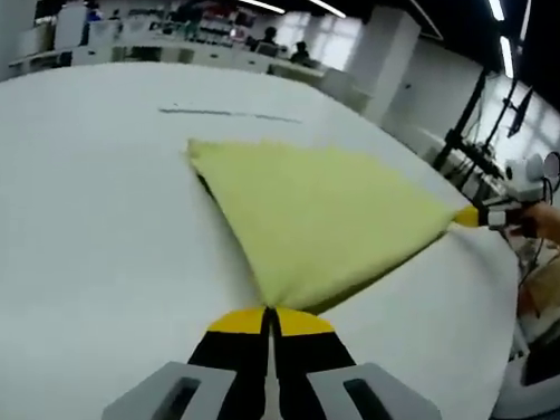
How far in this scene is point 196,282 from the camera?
0.459ft

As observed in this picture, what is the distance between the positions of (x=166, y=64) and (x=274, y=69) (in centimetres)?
280.2

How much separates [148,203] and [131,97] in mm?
311

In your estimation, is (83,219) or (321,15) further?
(321,15)

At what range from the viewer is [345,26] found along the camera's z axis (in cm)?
426.8

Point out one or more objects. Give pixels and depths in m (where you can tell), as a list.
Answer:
- white table (47, 225)
- pale yellow garment (320, 213): 0.225 m

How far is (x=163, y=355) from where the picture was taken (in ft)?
0.317

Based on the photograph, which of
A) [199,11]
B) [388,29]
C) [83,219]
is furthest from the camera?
[199,11]

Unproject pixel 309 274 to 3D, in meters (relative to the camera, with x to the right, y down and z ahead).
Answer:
(0.021, 0.044, 0.159)

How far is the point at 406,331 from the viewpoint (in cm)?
15.5

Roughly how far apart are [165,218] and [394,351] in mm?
203

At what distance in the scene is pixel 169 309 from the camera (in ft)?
0.388

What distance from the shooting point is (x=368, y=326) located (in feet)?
0.494

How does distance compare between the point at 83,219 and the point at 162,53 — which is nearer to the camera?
the point at 83,219

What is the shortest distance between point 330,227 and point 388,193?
16.3 cm

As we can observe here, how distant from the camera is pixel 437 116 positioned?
369.1 centimetres

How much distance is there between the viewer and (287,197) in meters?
0.229

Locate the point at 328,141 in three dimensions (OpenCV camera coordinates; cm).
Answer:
(9.3, -13.0, 43.4)
